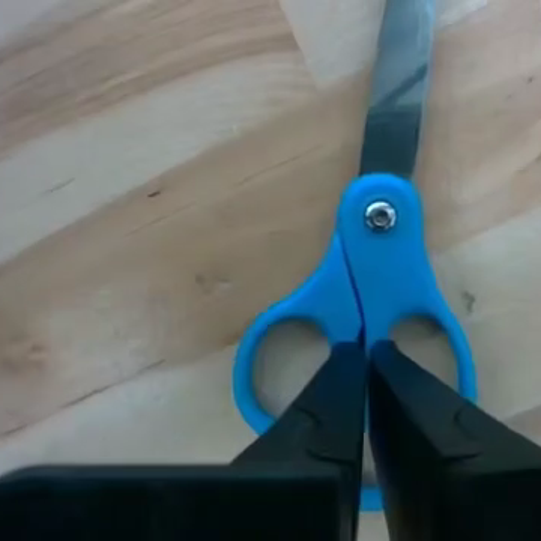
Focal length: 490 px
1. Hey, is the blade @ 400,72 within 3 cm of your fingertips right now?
nope
